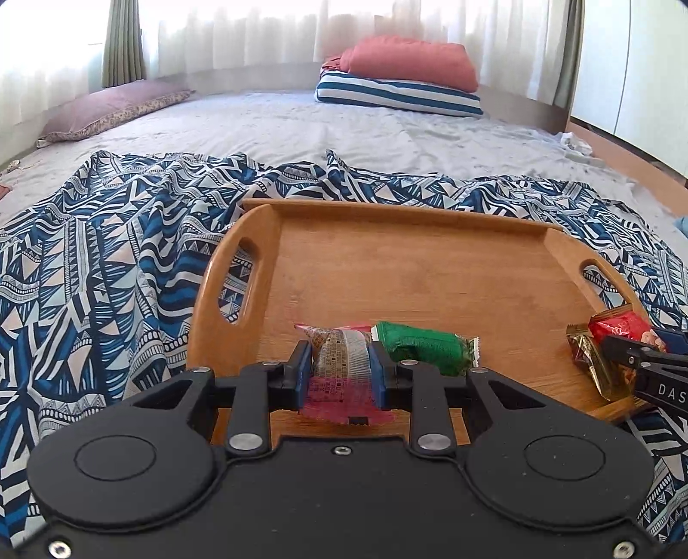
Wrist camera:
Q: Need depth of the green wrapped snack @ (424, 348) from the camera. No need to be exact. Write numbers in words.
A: Six inches.
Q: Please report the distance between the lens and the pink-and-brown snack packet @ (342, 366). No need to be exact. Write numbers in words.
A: Five inches.
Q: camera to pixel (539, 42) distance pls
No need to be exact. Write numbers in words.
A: Forty-three inches.
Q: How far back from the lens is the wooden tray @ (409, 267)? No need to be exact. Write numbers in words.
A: Ten inches.
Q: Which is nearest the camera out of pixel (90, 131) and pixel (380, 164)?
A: Pixel (380, 164).
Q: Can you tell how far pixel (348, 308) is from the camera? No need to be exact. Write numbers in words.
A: Nine inches.
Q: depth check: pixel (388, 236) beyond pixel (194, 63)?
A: No.
